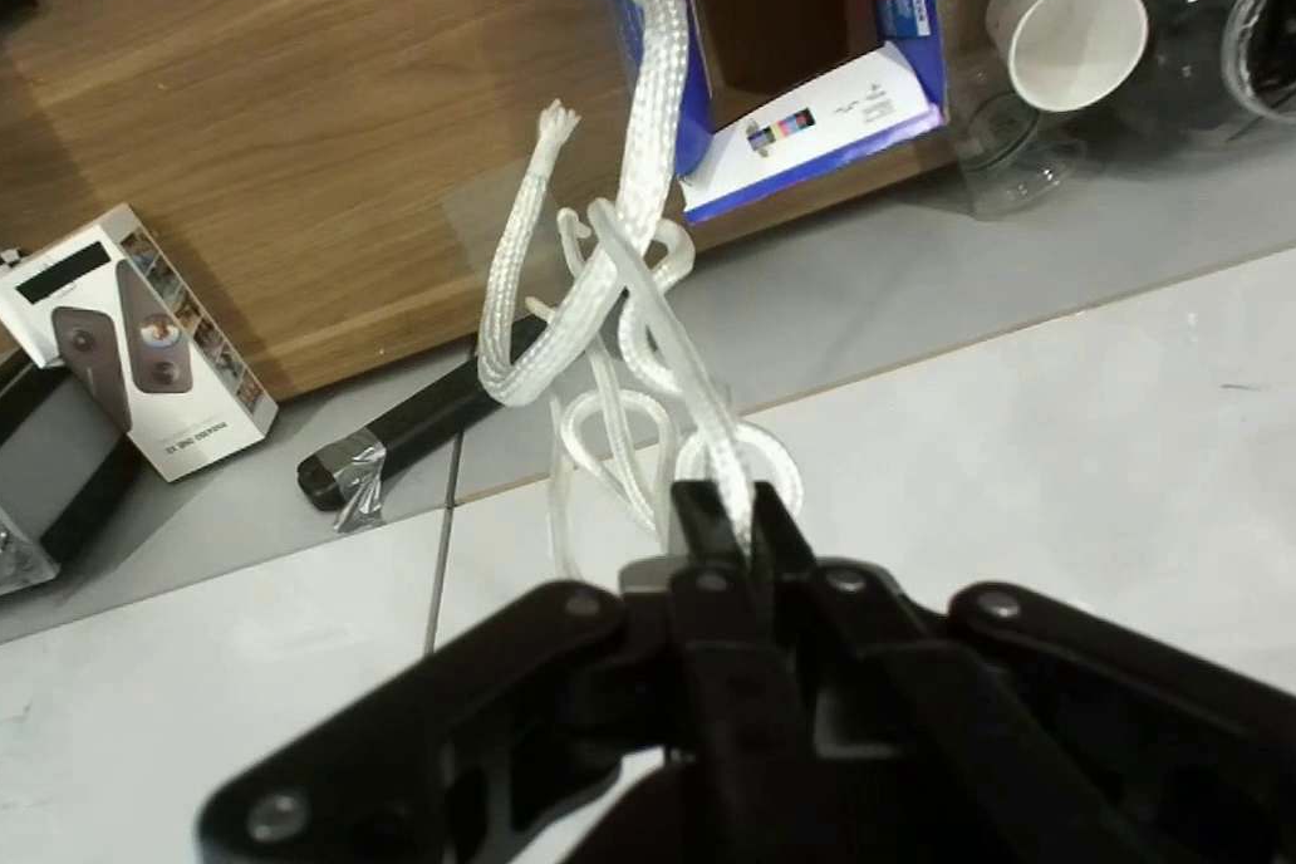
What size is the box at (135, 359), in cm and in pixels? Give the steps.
Actual span ≈ 23.2 cm
Endpoints: (52, 247), (213, 462)
Apparent span = √((213 - 52)² + (462 - 247)²) = 269 px
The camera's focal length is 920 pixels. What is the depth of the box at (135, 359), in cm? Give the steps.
Depth = focal length × actual span / apparent span = 920 × 23.2 / 269 = 79.3 cm
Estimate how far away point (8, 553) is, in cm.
72.4
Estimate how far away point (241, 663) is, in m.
0.621
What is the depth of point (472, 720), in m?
0.098
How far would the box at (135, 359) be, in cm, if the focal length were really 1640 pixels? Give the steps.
Depth = focal length × actual span / apparent span = 1640 × 23.2 / 269 = 141.4 cm
